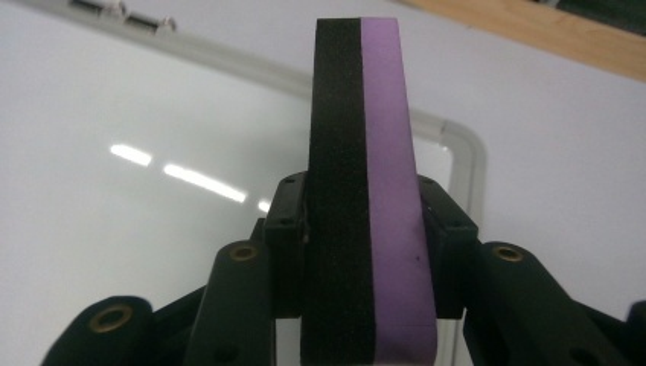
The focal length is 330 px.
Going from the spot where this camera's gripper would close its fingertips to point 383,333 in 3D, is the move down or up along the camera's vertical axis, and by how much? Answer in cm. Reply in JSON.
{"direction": "down", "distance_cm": 2.5}

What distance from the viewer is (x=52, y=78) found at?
164 millimetres

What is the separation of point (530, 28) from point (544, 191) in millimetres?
181

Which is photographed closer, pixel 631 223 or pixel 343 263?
pixel 343 263

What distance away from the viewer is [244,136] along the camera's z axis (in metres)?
0.163

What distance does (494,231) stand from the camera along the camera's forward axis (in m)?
0.168

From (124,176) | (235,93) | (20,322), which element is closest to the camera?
(20,322)

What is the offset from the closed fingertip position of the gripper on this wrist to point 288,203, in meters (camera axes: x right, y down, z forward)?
(-0.017, -0.001, -0.031)

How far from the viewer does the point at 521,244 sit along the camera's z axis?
0.547 ft

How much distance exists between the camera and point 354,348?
68 mm

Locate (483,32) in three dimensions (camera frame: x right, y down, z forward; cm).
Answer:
(12.1, -11.3, 24.7)

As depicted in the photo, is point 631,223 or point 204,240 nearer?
point 204,240

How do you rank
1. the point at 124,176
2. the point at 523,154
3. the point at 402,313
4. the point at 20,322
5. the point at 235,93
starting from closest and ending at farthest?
the point at 402,313, the point at 20,322, the point at 124,176, the point at 235,93, the point at 523,154

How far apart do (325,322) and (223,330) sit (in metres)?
0.026

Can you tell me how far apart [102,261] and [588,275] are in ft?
0.730

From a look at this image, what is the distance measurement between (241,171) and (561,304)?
0.424 ft

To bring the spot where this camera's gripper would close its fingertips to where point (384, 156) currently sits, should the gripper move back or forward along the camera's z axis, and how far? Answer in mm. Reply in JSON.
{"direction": "back", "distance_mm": 20}

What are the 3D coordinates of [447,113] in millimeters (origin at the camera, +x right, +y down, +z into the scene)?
(76, -42, 200)

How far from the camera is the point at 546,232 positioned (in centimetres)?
17.2

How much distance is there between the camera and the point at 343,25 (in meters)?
0.128

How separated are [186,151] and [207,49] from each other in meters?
0.066

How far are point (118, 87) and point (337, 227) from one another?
150 mm

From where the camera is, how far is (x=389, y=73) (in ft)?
0.366

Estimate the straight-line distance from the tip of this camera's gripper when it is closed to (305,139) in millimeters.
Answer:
64

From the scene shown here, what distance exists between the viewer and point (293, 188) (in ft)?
0.299

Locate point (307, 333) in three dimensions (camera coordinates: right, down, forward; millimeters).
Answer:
(-3, 31, 69)

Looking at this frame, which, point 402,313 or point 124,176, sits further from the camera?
point 124,176
